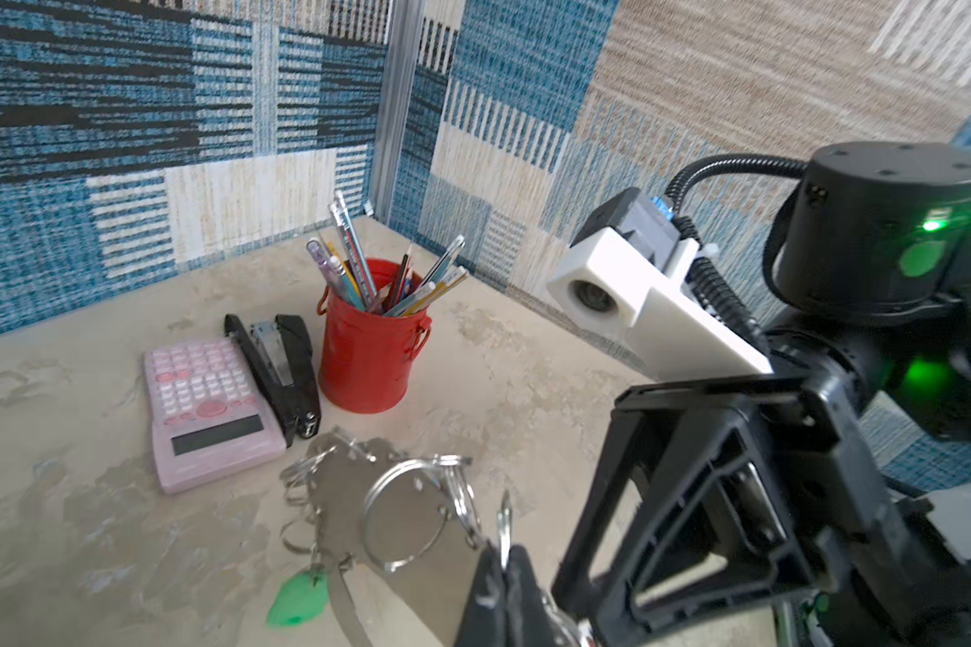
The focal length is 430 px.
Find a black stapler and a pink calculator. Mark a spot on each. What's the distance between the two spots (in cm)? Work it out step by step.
Black stapler: at (274, 345), depth ≈ 42.8 cm
Pink calculator: at (219, 435), depth ≈ 34.4 cm
Gap in the image plane ≈ 6.3 cm
Depth gap = 42.8 − 34.4 = 8.4 cm
Straight-line distance = √(gap in the image plane² + depth gap²) = √(6.3² + 8.4²) = 10.5 cm
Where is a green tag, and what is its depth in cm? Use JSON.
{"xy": [299, 604], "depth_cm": 28.9}
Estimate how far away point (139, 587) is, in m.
0.269
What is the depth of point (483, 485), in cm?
41.0
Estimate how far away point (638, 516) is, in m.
0.148
